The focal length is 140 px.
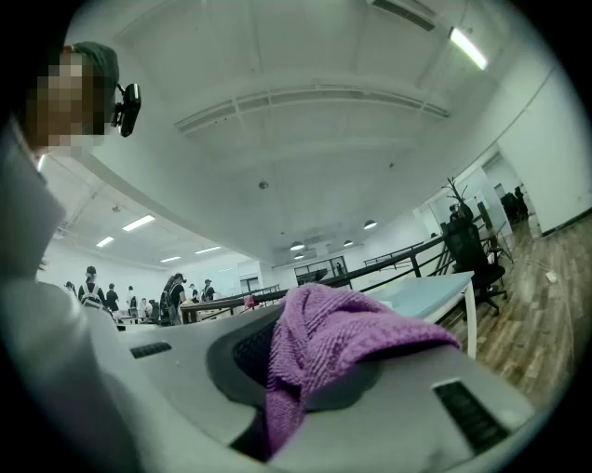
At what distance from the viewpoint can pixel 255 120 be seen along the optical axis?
1877 millimetres

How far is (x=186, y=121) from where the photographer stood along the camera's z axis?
142.9cm

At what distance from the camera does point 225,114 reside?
5.160 ft

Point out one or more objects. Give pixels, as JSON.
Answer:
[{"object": "blue table", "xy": [426, 297]}, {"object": "purple cloth", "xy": [324, 347]}]

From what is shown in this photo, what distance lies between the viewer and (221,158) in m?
2.299

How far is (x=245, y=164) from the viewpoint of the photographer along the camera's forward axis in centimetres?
260.3

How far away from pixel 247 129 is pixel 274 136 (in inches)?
19.92

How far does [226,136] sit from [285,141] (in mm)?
1088

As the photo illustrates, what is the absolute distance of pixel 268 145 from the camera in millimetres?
2378

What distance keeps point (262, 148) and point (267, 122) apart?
52.6cm

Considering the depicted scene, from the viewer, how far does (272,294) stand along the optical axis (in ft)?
4.365

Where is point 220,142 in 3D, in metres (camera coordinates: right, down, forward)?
(-1.340, -1.646, 2.014)

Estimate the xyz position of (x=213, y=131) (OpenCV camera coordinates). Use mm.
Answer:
(-1365, -1728, 1788)

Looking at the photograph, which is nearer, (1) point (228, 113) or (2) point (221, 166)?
(1) point (228, 113)

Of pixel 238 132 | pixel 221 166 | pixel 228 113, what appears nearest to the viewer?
pixel 228 113

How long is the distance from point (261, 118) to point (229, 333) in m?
2.754

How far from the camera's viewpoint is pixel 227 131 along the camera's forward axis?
1.884m
